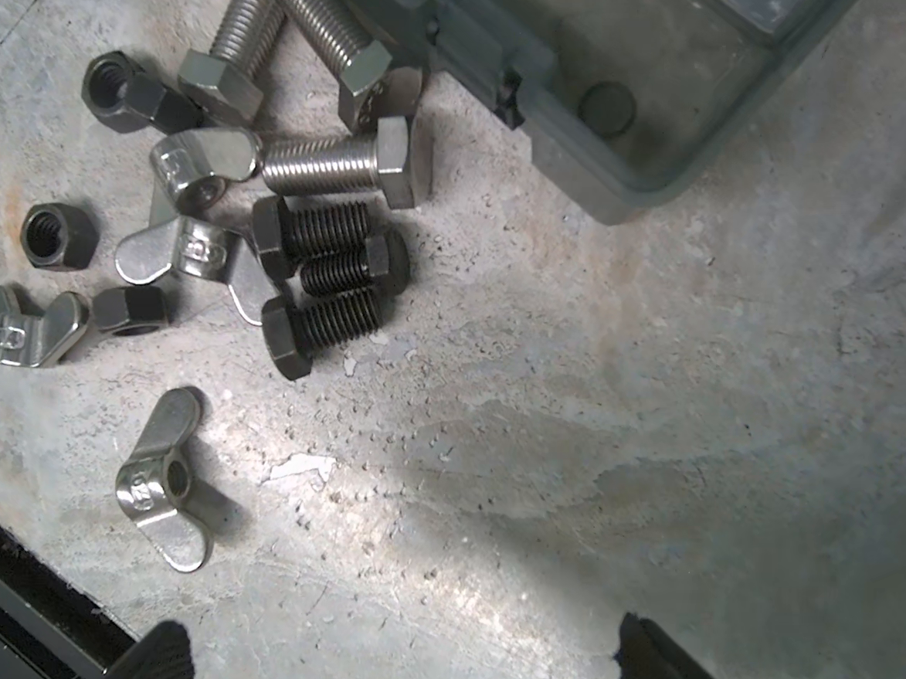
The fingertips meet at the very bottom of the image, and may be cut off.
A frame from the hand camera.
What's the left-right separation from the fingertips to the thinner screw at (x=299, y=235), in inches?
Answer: left: 1.1 inches
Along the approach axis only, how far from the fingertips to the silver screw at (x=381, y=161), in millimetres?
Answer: 86 millimetres
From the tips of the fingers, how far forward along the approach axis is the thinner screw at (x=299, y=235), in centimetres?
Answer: 9.2 centimetres
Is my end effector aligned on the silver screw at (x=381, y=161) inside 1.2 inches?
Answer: no
